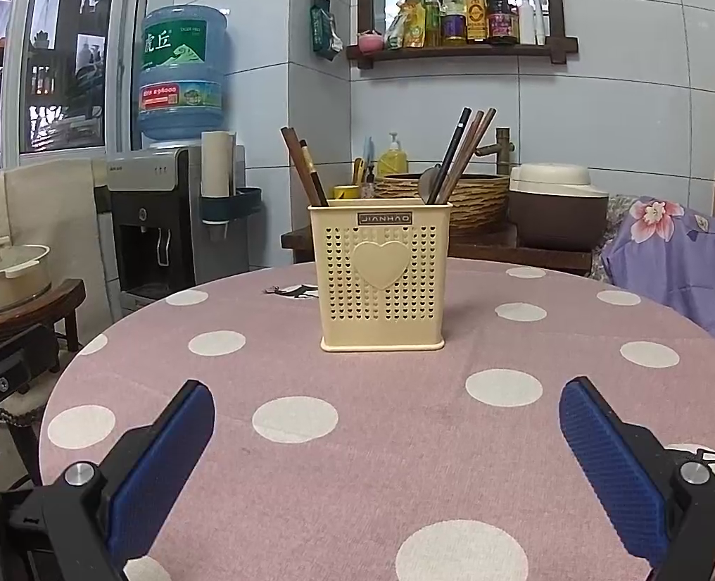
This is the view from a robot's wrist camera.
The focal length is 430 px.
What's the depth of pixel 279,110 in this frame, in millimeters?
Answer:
It's roughly 1135 mm from the lens.
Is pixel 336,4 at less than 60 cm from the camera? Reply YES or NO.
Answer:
NO.
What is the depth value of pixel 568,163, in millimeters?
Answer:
The depth is 1226 mm.
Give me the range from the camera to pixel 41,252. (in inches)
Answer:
28.0 in from the camera.
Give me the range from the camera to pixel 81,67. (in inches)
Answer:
Close to 40.9 in.
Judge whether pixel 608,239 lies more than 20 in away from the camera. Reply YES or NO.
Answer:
YES.
